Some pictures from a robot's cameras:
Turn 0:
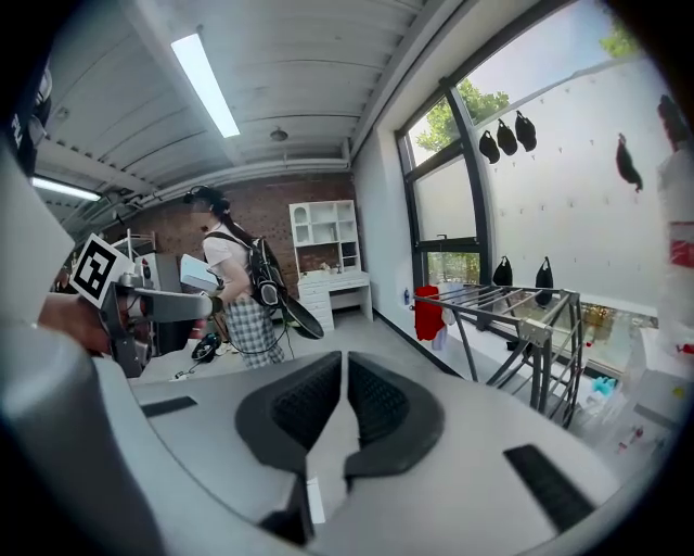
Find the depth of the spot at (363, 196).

2.54 metres, roughly.

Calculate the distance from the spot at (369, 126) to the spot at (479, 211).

It's about 1.80 metres.

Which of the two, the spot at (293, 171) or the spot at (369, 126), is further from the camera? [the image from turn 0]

Looks like the spot at (293, 171).

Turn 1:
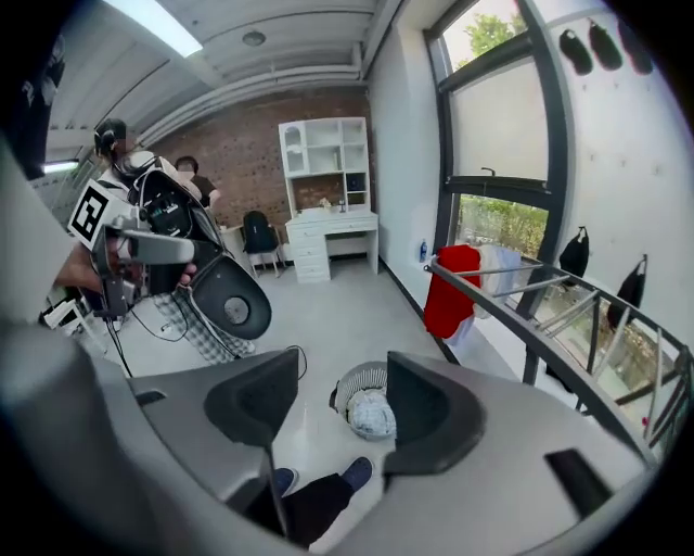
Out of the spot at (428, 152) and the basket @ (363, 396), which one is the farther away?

Probably the spot at (428, 152).

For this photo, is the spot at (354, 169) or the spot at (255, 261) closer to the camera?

The spot at (354, 169), it seems.

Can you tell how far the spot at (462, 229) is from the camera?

It's about 1.13 metres away.

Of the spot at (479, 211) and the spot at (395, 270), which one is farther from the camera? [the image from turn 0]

I think the spot at (395, 270).

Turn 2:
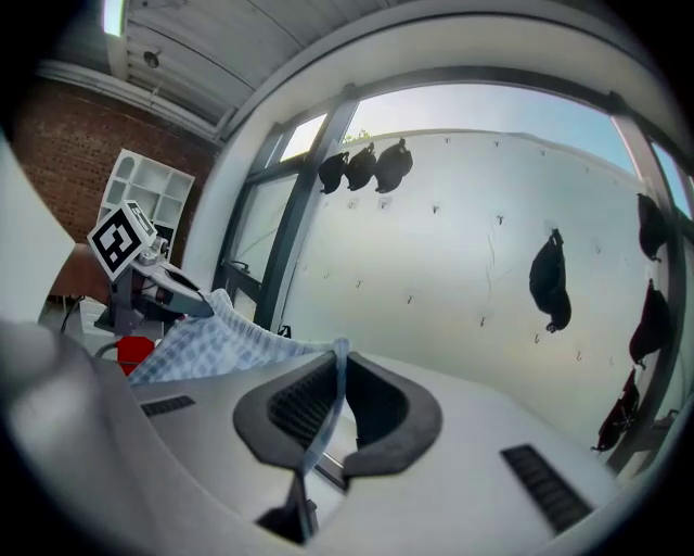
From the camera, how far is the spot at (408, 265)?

0.52 metres, roughly.

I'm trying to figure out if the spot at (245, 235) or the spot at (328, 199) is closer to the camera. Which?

The closer one is the spot at (328, 199).

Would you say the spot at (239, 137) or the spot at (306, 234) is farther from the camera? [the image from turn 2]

The spot at (239, 137).

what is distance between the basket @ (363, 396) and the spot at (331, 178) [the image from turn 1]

Around 2.35 metres, point to point.

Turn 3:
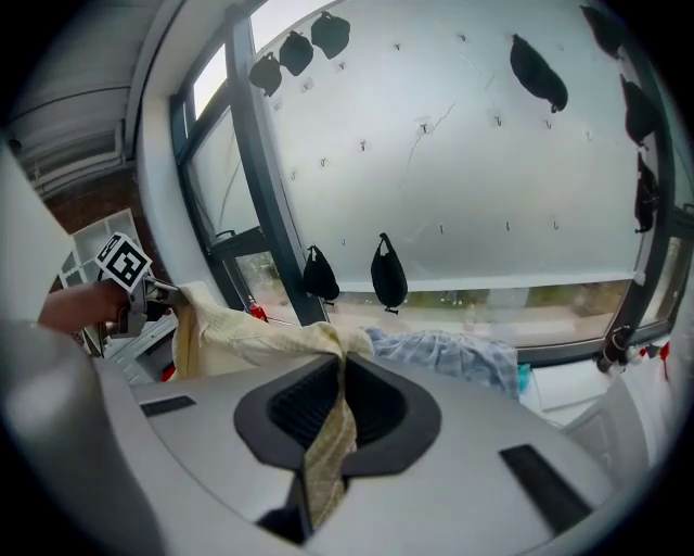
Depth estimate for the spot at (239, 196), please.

I'd say 0.74 metres.

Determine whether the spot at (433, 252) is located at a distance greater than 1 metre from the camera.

Nope

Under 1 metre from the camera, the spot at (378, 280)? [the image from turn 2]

Yep

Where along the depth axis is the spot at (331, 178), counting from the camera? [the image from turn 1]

It's roughly 2.03 metres from the lens.

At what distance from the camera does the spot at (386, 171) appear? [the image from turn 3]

Somewhere near 0.45 metres.

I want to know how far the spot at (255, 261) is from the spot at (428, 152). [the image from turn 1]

2.57 metres

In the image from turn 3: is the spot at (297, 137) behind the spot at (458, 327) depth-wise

Nope

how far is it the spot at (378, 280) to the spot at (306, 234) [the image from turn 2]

My estimate is 0.47 metres.

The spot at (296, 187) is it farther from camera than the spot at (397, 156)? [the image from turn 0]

Yep

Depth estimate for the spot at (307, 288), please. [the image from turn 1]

It's about 1.90 metres away.

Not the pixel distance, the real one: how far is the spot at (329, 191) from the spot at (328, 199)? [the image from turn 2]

Looks like 0.04 metres.

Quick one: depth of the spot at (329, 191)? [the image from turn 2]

It's roughly 0.78 metres from the lens.

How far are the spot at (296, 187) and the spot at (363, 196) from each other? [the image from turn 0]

I'd say 1.19 metres.

